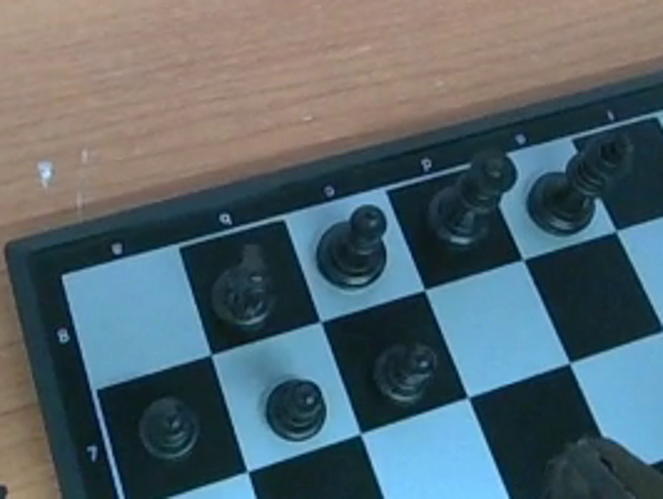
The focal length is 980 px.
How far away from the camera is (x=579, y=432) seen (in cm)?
27.5

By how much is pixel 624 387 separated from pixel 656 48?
130 mm

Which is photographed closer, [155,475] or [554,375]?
[155,475]

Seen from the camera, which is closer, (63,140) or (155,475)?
(155,475)

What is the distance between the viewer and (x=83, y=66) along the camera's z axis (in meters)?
0.30

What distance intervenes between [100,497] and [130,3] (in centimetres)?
15.8

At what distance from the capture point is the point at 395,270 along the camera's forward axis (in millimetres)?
281

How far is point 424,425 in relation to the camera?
268 mm

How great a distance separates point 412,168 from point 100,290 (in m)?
0.10

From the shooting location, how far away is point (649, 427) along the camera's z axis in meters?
0.28

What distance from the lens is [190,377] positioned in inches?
10.28

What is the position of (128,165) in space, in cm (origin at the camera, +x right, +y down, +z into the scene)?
(-6.2, -2.6, 29.5)

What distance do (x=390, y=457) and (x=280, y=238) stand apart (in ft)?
0.22

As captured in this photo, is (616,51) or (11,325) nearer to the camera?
(11,325)

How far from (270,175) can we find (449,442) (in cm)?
8.9

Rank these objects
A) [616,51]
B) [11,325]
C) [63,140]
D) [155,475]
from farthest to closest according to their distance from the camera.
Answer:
[616,51] → [63,140] → [11,325] → [155,475]

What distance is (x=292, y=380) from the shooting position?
260 mm

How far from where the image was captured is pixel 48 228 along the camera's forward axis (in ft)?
0.93

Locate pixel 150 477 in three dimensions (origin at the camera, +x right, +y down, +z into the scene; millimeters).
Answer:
(-46, 57, 251)

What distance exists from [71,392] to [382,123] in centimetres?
13.0

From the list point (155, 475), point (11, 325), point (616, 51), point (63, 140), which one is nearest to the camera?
point (155, 475)

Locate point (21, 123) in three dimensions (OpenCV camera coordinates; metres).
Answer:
(-0.096, -0.039, 0.294)

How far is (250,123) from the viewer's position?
0.31 m
